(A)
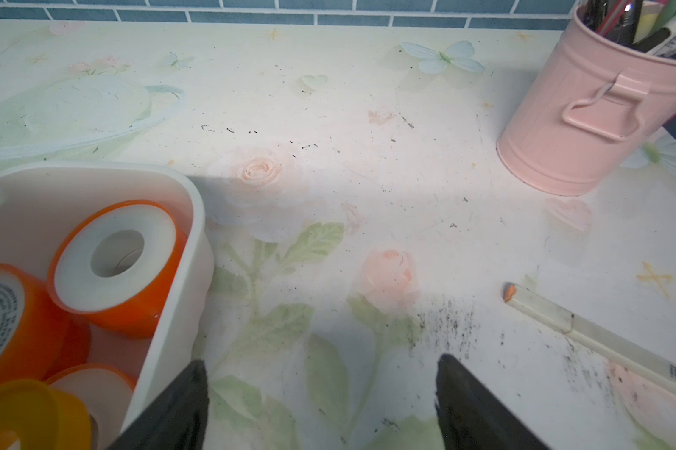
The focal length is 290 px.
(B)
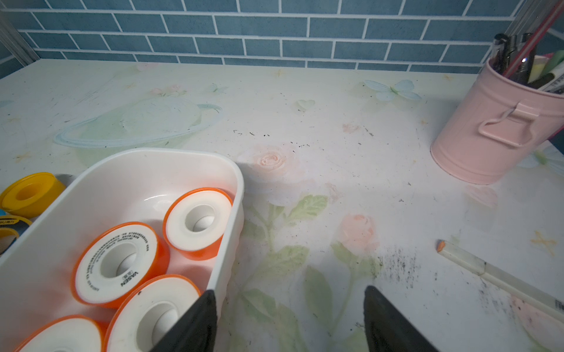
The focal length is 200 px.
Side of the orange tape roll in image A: left.
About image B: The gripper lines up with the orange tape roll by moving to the left.
